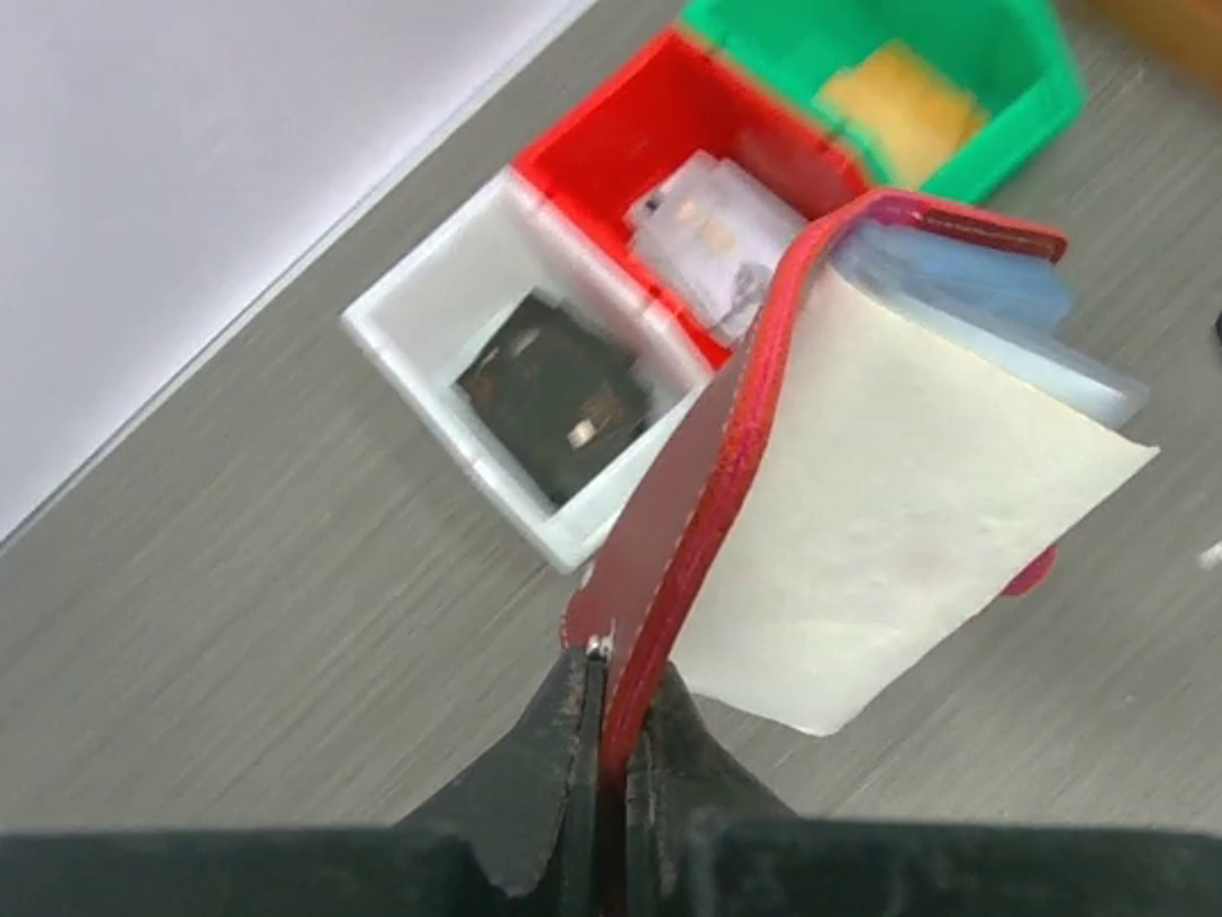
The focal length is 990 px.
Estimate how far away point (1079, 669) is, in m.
0.452
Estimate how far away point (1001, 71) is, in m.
0.521
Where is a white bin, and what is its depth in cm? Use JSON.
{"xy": [502, 252], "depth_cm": 55.5}
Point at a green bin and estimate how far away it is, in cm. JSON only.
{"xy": [810, 44], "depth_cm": 58.2}
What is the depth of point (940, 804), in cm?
45.2
